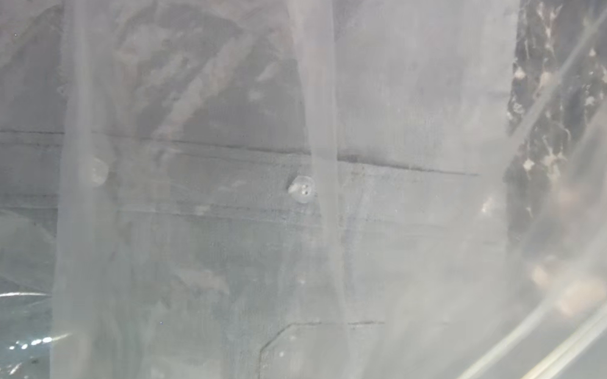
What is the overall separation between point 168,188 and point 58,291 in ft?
0.217

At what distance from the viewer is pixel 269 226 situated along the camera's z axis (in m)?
0.213

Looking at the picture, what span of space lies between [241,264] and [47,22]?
0.149m

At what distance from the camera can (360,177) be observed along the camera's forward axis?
0.213m

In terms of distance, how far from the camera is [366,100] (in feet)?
0.709

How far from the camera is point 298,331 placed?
0.209 meters

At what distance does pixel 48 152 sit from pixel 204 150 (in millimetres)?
72

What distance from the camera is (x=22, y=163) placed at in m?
0.216

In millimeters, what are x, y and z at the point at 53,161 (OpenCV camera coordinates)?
(-118, -13, 216)

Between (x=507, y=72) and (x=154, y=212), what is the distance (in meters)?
0.204

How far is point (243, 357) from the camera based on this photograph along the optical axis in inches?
8.19

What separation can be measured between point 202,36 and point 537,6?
0.630 ft

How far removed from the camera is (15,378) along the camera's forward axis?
0.206 m

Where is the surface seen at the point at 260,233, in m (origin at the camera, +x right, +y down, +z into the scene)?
(-0.020, 0.021, 0.213)

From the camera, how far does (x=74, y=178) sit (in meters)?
0.214

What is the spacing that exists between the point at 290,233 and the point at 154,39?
0.383ft

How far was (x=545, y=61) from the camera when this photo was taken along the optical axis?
0.225m

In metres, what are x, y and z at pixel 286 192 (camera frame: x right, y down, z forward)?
(-0.007, 0.001, 0.214)
